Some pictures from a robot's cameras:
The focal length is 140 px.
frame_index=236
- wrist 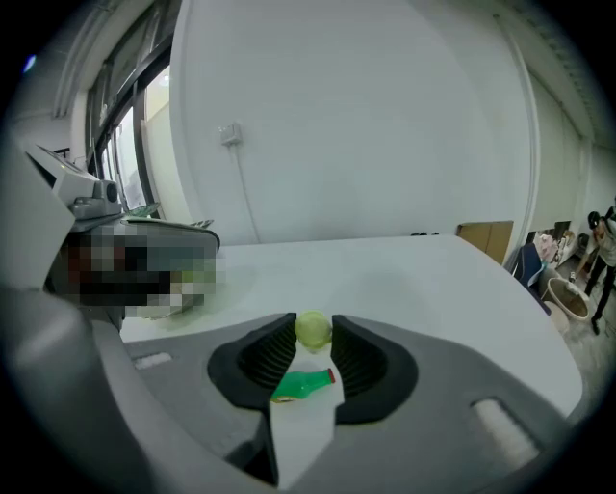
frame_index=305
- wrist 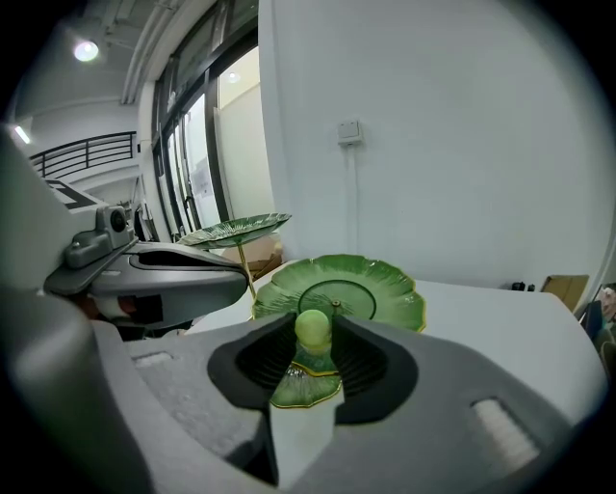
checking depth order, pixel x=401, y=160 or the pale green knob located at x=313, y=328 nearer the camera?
pale green knob located at x=313, y=328

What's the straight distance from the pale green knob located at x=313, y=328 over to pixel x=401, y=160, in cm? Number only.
54.2

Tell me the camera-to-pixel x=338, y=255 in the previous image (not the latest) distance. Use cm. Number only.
43.6

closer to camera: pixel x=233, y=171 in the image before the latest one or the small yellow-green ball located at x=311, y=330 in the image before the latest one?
small yellow-green ball located at x=311, y=330 in the image before the latest one

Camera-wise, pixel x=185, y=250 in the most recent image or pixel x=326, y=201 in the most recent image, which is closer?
pixel x=185, y=250 in the most recent image

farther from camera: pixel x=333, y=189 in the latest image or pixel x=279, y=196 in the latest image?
pixel x=279, y=196 in the latest image

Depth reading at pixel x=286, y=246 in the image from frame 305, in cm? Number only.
71.7

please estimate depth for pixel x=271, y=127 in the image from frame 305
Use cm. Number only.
51.6

